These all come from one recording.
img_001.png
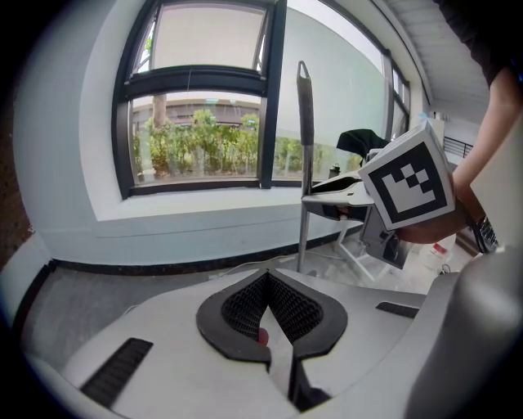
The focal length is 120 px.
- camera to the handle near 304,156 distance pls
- Around 7 inches.
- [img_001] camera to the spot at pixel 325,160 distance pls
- Around 40 inches.
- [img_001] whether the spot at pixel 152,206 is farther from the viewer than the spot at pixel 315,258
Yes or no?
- No.
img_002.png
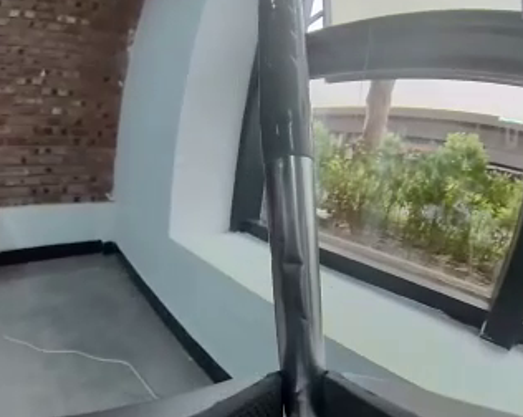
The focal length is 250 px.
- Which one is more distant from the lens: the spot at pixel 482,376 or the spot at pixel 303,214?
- The spot at pixel 482,376.
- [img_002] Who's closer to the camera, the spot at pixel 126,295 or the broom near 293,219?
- The broom near 293,219.
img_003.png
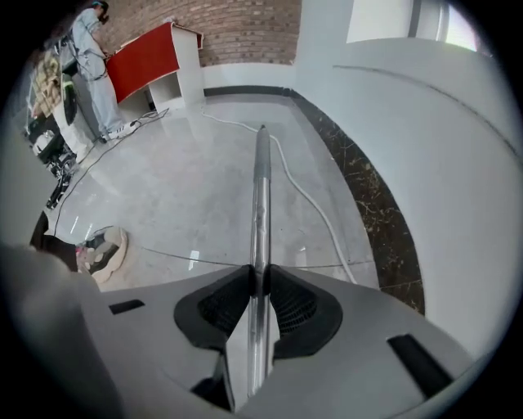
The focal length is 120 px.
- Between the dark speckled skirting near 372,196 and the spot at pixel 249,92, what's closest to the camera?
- The dark speckled skirting near 372,196.
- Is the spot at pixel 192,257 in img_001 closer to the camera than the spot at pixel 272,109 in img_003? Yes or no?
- Yes.
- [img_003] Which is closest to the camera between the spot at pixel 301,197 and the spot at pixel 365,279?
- The spot at pixel 365,279.
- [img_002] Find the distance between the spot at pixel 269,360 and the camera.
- Around 19 inches.
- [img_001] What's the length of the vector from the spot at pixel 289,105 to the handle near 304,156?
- Around 33 inches.
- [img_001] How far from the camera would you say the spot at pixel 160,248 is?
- Around 19 inches.
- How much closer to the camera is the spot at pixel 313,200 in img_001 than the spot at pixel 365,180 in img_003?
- 2 inches.
